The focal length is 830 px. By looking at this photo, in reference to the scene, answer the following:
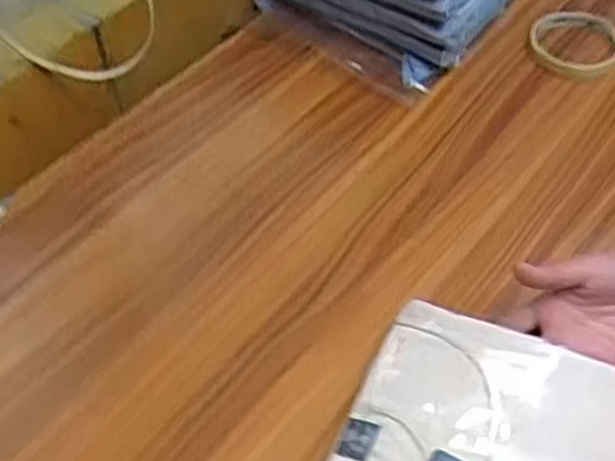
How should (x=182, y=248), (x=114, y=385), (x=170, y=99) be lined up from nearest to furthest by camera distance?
(x=114, y=385) < (x=182, y=248) < (x=170, y=99)

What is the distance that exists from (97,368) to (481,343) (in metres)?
0.262

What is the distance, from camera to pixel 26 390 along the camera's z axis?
22.30 inches

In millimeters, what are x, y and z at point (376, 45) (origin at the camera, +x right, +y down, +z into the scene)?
(67, -173, 792)

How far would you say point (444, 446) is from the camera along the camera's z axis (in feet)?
1.628

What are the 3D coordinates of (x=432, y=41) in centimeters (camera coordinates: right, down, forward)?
(11.2, -16.6, 73.8)

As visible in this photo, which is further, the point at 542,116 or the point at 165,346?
the point at 542,116

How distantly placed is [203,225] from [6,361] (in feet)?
0.593

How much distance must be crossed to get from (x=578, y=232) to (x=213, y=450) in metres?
0.334

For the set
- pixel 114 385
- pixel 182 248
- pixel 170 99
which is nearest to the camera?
pixel 114 385

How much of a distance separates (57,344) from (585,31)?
561mm

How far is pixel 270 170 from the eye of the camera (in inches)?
27.68

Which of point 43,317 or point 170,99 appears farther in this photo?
point 170,99

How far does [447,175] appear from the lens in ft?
2.226

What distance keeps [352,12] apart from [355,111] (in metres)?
0.117

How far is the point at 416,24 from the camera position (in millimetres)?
741

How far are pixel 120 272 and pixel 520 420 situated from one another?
1.039 feet

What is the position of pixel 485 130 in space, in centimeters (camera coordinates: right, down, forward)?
(15.8, -8.8, 72.6)

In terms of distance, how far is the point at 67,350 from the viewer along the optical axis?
0.588 meters

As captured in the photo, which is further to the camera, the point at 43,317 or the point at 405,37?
the point at 405,37

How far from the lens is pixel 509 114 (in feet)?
2.435

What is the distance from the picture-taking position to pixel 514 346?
20.98 inches

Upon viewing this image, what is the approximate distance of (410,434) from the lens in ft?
1.652
